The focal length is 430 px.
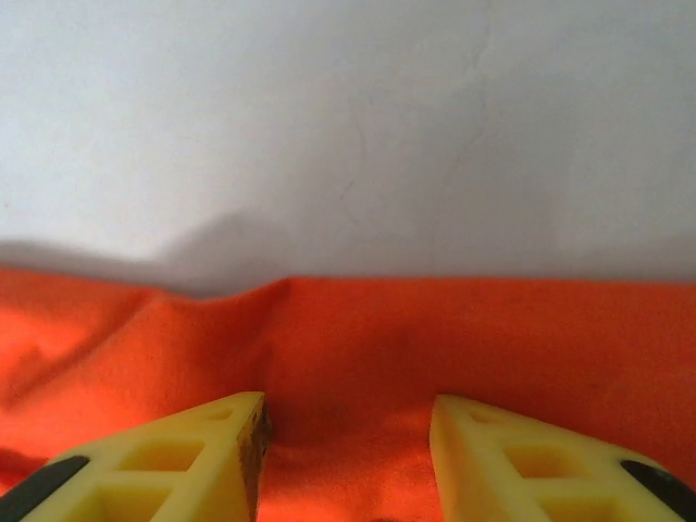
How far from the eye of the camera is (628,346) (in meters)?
0.077

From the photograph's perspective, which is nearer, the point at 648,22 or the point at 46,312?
the point at 648,22

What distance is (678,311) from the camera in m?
0.074

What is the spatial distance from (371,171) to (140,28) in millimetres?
60

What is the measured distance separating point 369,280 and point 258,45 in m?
0.053

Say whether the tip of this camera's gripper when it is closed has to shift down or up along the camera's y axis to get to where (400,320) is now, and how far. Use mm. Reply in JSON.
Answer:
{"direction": "up", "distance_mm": 22}

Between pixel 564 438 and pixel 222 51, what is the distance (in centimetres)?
9.8

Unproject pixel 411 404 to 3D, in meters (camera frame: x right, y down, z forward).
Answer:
(0.014, 0.030, 0.088)

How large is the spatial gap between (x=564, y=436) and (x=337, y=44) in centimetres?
8.2

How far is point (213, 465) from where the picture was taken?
6.3 centimetres

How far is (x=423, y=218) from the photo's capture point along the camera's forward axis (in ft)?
0.281

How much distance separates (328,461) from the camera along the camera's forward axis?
9.6 cm

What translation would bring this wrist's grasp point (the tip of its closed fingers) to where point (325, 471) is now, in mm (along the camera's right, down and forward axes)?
(-6, 14, 2)

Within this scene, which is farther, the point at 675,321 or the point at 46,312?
the point at 46,312

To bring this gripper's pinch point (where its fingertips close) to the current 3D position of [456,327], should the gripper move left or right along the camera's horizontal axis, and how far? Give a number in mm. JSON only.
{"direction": "right", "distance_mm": 20}

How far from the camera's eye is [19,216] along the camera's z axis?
118 millimetres

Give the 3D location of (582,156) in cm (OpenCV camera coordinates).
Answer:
(4.2, -1.9, 7.5)

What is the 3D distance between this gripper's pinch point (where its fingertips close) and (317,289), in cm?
2.8

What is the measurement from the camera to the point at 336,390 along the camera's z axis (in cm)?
9.0

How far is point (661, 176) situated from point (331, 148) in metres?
0.060

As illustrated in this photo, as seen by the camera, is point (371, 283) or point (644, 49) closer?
point (644, 49)

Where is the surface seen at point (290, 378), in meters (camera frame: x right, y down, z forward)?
(-0.012, 0.025, 0.092)

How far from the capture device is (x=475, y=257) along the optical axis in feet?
0.277

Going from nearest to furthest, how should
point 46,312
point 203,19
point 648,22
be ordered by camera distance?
point 648,22 → point 203,19 → point 46,312

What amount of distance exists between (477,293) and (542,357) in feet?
0.054

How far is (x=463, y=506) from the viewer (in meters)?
0.074

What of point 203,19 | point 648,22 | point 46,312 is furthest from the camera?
point 46,312
